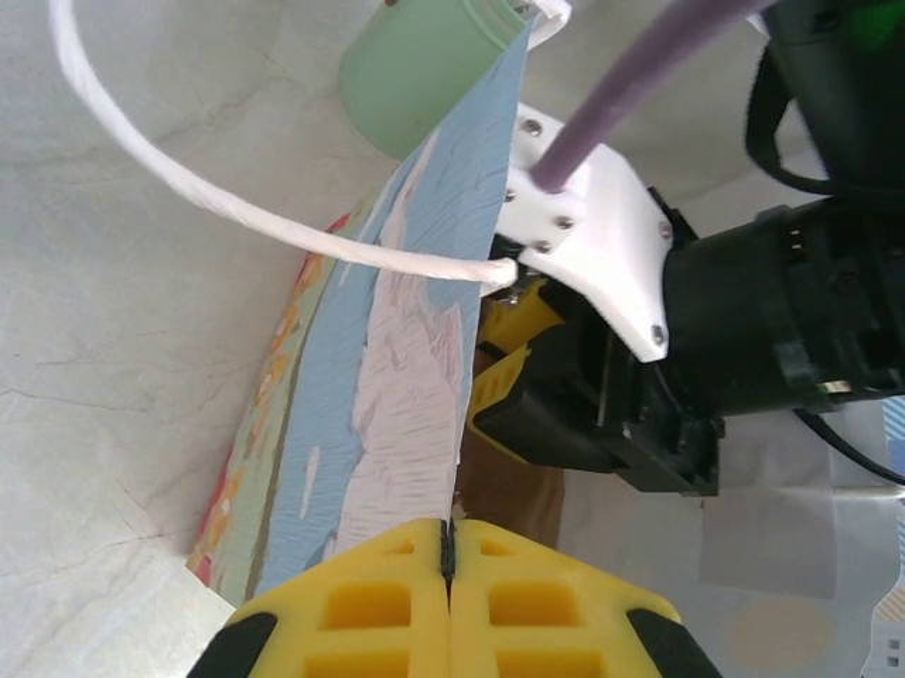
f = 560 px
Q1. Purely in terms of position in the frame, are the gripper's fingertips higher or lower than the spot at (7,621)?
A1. higher

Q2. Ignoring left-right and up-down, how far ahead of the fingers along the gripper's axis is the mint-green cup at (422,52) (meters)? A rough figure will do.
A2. 0.31 m

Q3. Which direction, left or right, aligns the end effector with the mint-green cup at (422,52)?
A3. left

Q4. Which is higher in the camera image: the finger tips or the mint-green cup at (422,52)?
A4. the mint-green cup at (422,52)

